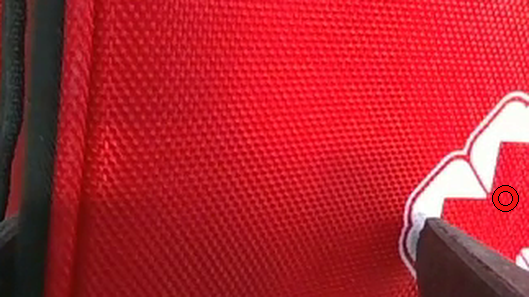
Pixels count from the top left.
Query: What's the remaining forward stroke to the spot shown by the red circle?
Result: 1.3 centimetres
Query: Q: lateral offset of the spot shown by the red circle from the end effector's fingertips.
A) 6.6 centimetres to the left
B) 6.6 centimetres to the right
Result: B
